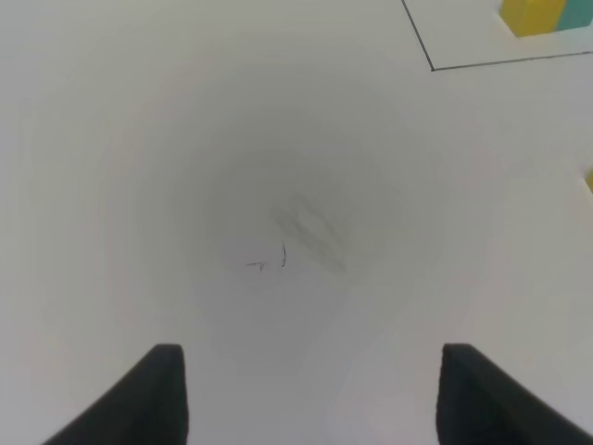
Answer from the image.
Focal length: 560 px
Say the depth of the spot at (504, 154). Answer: 40.5 centimeters.
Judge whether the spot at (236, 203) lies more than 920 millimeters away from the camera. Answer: No.
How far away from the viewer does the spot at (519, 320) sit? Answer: 33.3 centimeters.
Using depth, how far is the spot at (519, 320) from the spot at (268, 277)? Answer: 15.1 centimeters.
